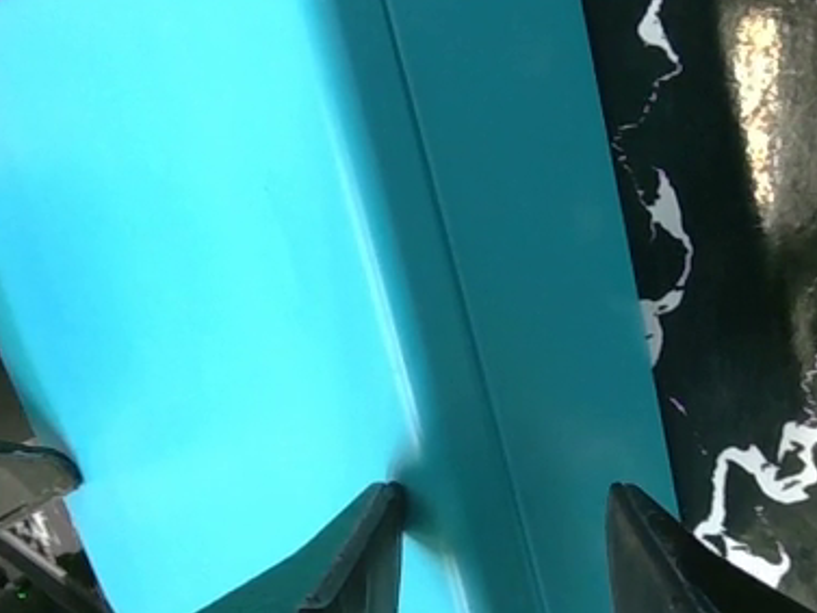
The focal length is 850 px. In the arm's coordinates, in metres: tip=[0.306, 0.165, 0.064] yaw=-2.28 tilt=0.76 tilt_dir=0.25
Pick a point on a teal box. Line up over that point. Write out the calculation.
Teal box: at (267, 165)
Where the gripper would land: (506, 501)
Error right in the image ≈ -0.038 m
Error up in the image ≈ 0.056 m
Image right, in the arm's axes = (cos(yaw), sin(yaw)) = (cos(-2.28), sin(-2.28)) = (-0.651, -0.759)
Image up, in the arm's axes = (-sin(yaw), cos(yaw)) = (0.759, -0.651)
Move = error right · image right + error up · image up = -0.038 · (-0.651, -0.759) + 0.056 · (0.759, -0.651) = (0.067, -0.008) m
Target = tip + move = (0.306, 0.165) + (0.067, -0.008) = (0.373, 0.157) m
Length of the move = √(0.067² + (-0.008)²) = 0.067 m
Lined up before moving (within 0.02 m)? 0.067 ≥ 0.02, so no
